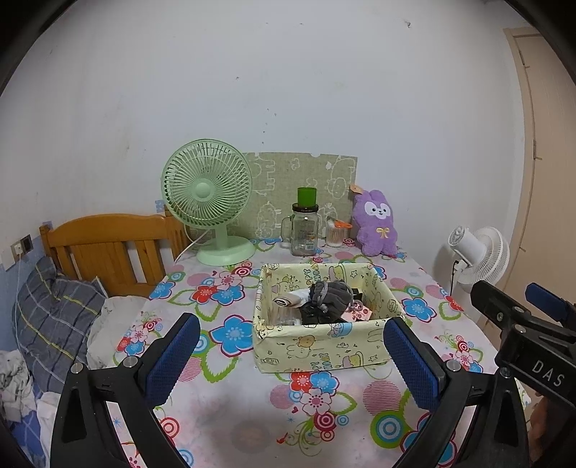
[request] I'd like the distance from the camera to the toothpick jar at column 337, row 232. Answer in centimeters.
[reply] Estimated at 66.8 cm.
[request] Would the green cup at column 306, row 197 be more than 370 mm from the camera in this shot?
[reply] yes
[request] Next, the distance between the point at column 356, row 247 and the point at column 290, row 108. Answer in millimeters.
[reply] About 488 mm.
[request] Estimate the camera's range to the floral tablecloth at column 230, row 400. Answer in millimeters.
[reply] Close to 238 mm.
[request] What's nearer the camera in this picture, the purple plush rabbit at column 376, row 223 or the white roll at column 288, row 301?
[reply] Closer: the white roll
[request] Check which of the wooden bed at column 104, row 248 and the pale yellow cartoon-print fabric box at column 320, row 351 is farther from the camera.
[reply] The more distant is the wooden bed.
